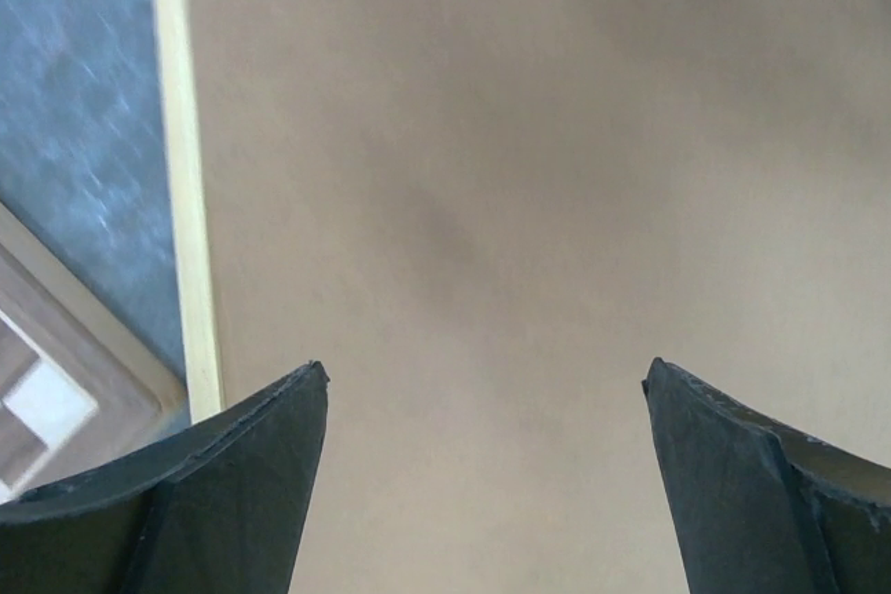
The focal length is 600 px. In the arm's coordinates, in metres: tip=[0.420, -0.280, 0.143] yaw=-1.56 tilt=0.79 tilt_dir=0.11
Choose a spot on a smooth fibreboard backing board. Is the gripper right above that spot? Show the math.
Smooth fibreboard backing board: pixel (561, 175)
Where the gripper would land: (517, 316)
Gap right in the image ~ 0.020 m
Gap up in the image ~ 0.063 m
Image right, in the arm's axes = (cos(yaw), sin(yaw)) = (cos(-1.56), sin(-1.56)) = (0.011, -1.000)
Image up, in the arm's axes = (-sin(yaw), cos(yaw)) = (1.000, 0.011)
Move = gap right * image right + gap up * image up = 0.020 * (0.011, -1.000) + 0.063 * (1.000, 0.011) = (0.063, -0.019) m
Goal = tip + move = (0.420, -0.280) + (0.063, -0.019) = (0.483, -0.299) m
Distance to move = sqrt(0.063**2 + (-0.019)**2) = 0.066 m
Lined up (within 0.02 m)? 0.066 >= 0.02, so no
